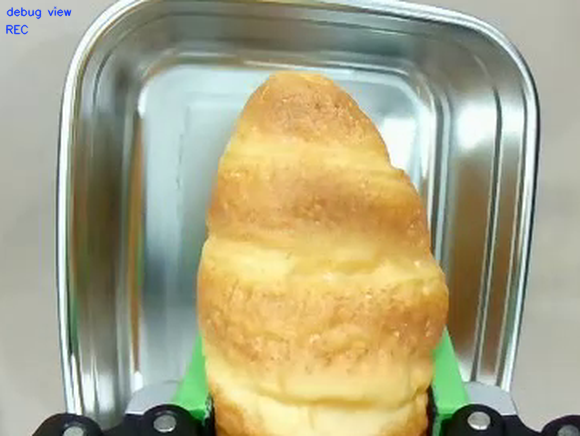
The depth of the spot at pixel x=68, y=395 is 14.3 centimeters.
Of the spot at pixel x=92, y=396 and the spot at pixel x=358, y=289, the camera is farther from the spot at pixel x=92, y=396.
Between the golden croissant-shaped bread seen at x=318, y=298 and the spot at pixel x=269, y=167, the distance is 2.6 centimeters.
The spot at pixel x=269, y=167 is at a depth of 10.7 centimeters.
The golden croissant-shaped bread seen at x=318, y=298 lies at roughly 10.0 centimeters from the camera.
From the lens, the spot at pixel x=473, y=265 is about 18.0 centimeters away.
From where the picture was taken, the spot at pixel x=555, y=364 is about 22.7 centimeters away.
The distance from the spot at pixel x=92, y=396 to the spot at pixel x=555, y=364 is 18.5 centimeters.
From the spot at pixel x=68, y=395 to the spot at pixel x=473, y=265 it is 12.8 centimeters.
